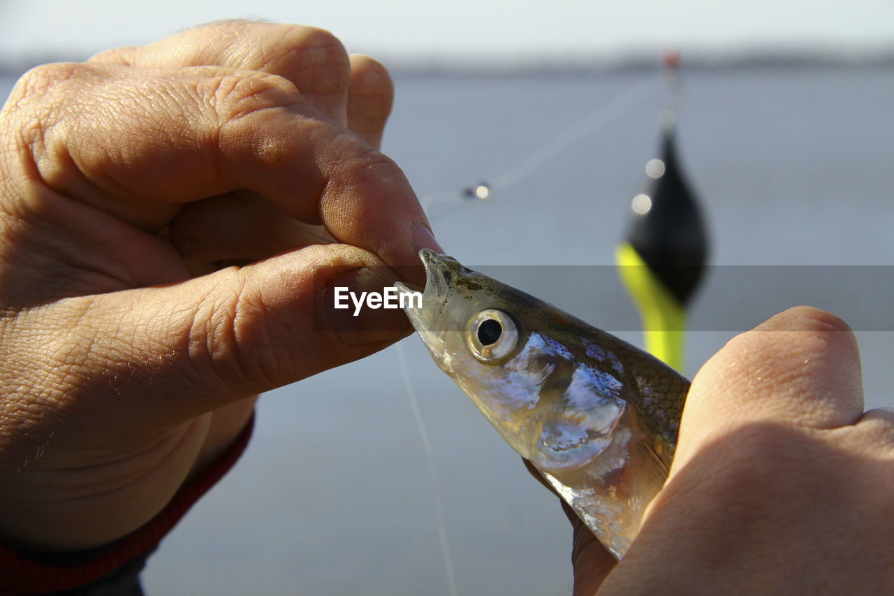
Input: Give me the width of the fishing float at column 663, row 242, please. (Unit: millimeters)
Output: Approx. 27 mm.
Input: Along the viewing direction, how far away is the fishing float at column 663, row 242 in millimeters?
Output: Approx. 328 mm.
